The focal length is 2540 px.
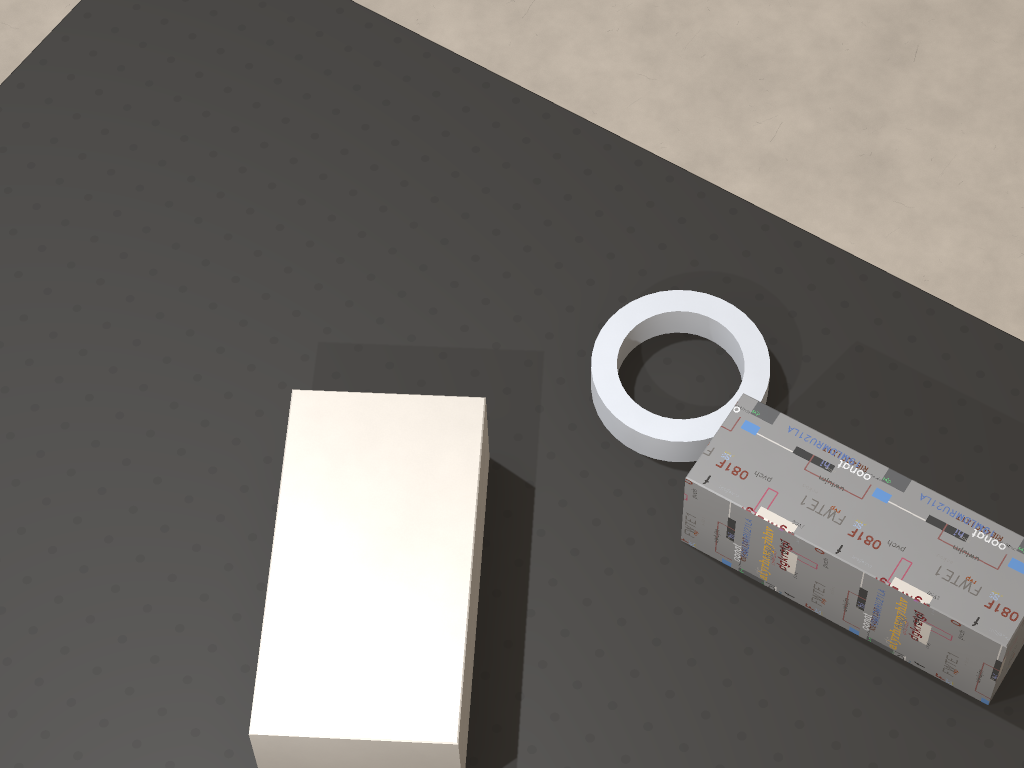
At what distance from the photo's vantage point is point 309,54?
1.68m

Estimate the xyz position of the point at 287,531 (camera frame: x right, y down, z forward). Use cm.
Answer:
(-12.4, 8.2, 141.0)

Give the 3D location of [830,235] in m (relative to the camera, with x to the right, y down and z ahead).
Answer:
(0.322, -0.150, 2.570)

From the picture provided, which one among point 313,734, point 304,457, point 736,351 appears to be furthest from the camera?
point 736,351

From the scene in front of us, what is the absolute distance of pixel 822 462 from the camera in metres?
1.42

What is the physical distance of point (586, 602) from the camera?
146.0cm

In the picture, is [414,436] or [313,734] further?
[414,436]

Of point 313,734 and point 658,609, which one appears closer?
point 313,734

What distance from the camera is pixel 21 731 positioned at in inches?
56.14

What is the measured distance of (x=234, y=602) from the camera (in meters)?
1.47

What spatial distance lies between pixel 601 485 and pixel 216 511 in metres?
0.23

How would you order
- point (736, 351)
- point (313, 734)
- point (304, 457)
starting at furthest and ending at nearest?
point (736, 351)
point (304, 457)
point (313, 734)

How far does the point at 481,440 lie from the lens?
1.44 m

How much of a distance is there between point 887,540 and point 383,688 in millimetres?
287

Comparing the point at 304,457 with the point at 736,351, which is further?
the point at 736,351

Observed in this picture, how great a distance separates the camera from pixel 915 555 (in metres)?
1.39

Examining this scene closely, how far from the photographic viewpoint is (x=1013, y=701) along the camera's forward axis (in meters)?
1.42

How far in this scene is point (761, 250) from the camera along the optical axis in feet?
5.20

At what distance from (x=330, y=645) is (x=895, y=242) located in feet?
4.32

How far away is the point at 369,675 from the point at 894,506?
30.3 cm

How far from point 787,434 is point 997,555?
0.14m

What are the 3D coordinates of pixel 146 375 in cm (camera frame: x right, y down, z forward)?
(-22.2, -0.5, 154.7)

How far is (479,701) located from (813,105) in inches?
53.37
